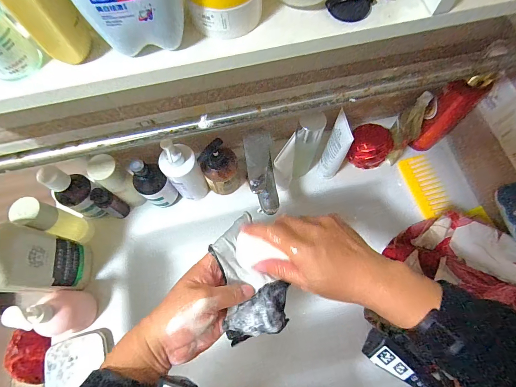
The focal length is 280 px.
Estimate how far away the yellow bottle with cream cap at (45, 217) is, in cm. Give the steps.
Edges: (10, 206), (93, 232)
True span ≈ 14.3 cm
Apparent span = √((93 − 10)² + (232 − 206)²) = 87 px
Distance from the camera = focal length × true span / apparent span = 280 × 14.3 / 87 = 46.0 cm
